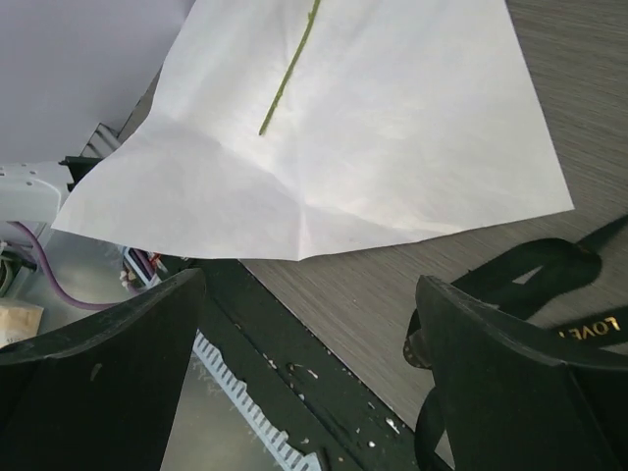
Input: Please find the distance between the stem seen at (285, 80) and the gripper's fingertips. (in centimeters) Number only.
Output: 43.5
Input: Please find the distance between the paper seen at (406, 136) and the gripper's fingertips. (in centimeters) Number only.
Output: 30.9
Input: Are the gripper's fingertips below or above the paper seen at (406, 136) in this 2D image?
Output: below
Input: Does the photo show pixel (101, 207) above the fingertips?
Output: yes
